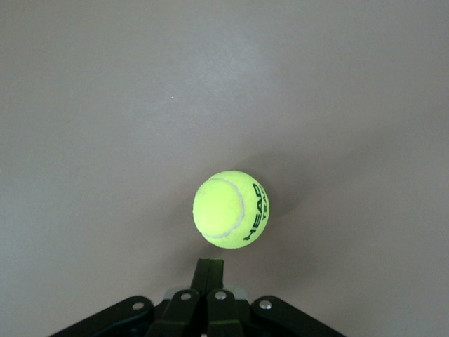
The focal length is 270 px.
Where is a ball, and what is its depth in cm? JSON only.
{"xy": [231, 208], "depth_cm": 21.5}
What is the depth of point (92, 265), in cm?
27.5
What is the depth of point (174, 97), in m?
0.254
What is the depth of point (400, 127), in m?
0.256
